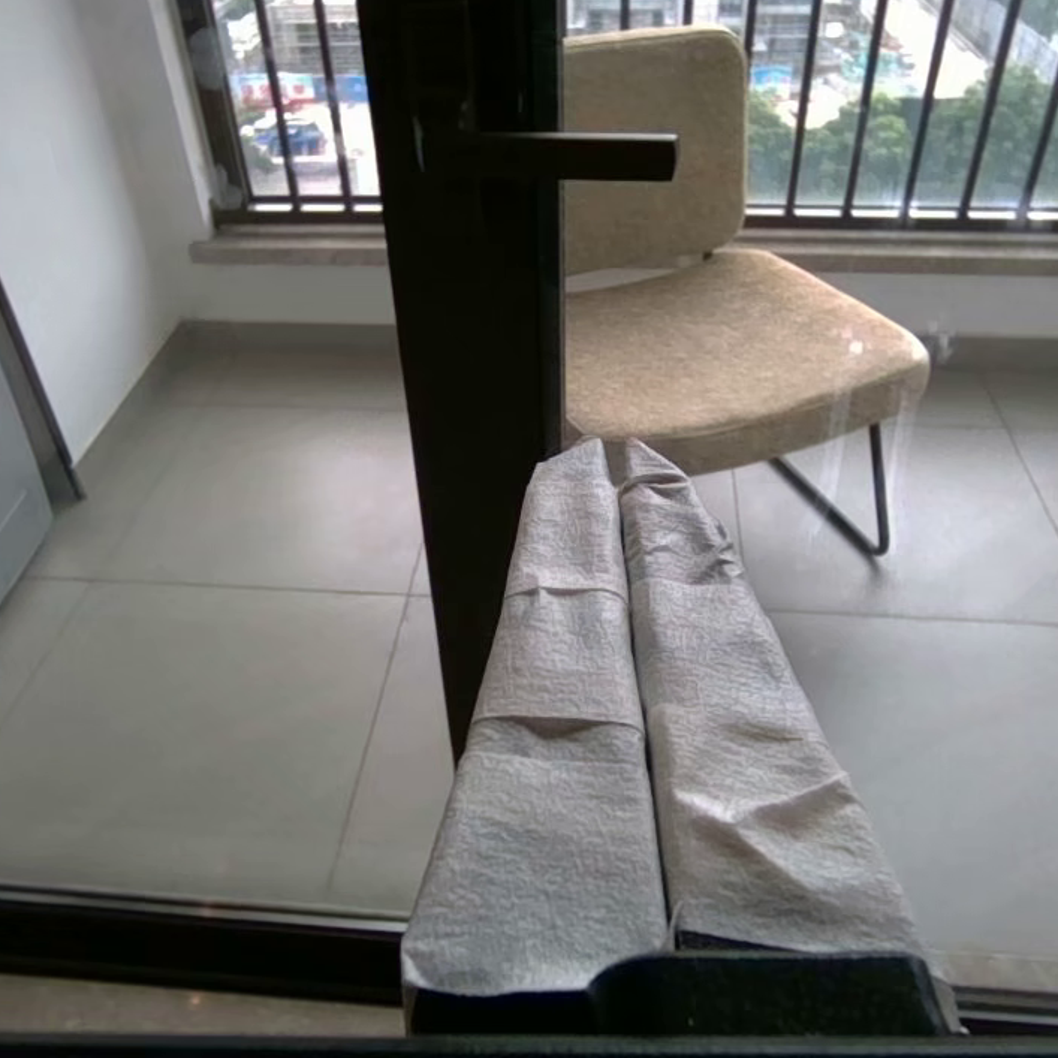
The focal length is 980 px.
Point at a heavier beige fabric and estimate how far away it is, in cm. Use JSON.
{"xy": [651, 80], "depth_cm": 160.4}
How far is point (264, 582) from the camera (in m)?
1.718
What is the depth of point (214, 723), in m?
1.507
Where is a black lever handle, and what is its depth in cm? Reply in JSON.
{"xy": [524, 154], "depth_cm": 43.7}
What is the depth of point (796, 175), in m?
2.039
